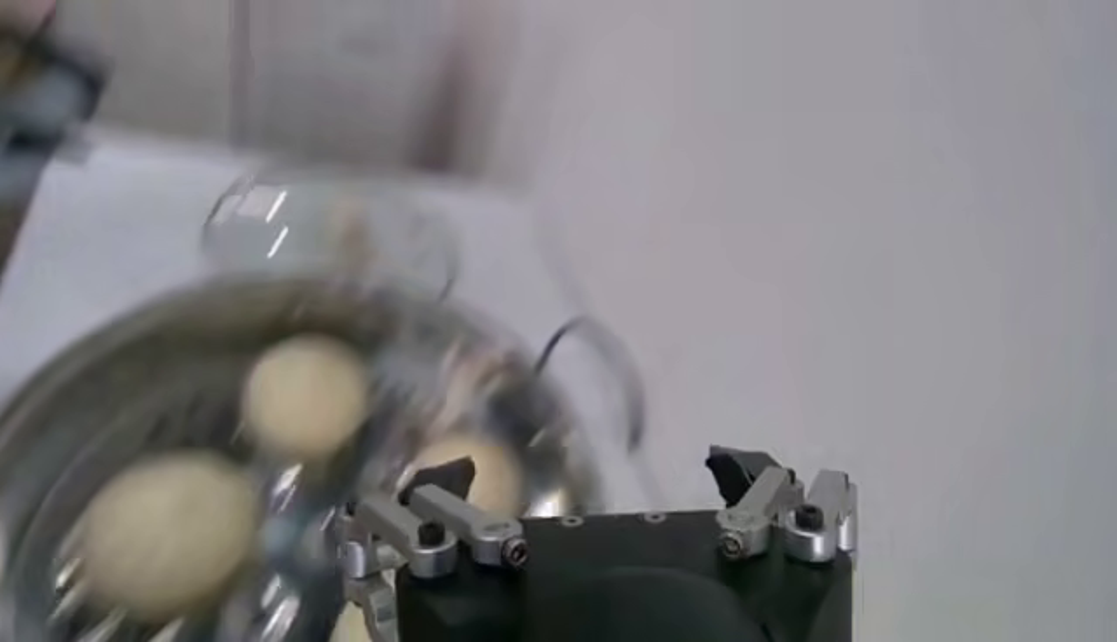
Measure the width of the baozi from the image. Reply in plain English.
About 76 mm, judging by the image.

